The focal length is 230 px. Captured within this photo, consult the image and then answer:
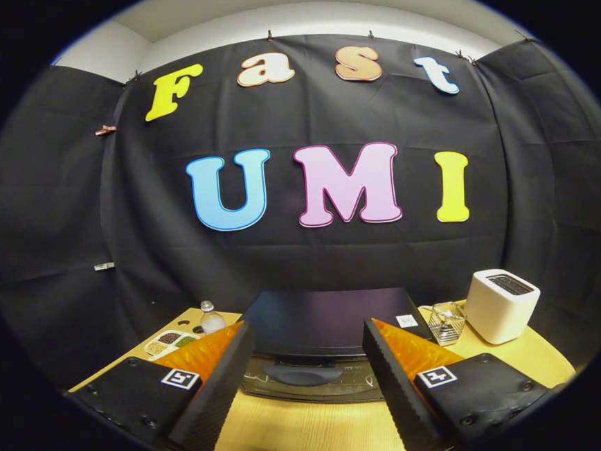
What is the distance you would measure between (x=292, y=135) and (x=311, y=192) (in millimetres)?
248

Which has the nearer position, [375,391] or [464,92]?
[375,391]

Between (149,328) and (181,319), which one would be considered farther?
(149,328)

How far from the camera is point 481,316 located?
0.40m

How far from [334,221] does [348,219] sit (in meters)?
0.05

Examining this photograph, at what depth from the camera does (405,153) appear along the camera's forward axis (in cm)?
72.1

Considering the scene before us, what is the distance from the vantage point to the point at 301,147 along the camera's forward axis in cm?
74.8

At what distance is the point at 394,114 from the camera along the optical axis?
2.326ft

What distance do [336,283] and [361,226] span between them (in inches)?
9.69

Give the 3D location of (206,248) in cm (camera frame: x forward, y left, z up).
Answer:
(79.3, 35.1, -9.6)

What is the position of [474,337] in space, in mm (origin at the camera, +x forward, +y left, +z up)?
(389, -456, -335)

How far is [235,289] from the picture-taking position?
792 millimetres

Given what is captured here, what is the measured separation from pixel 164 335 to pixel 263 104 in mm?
966

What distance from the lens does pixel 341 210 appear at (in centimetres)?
76.2

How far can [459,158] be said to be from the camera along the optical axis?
2.296 feet

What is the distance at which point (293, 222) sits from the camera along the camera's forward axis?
0.78 meters

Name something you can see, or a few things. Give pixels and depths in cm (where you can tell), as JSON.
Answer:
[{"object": "wide grey handle", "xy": [301, 373], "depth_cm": 23.0}, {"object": "white boxy pop-up toaster", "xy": [502, 304]}, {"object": "small wire basket", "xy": [446, 325]}, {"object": "white cap", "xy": [206, 305], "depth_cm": 45.0}, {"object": "pale wooden table", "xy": [301, 434]}]
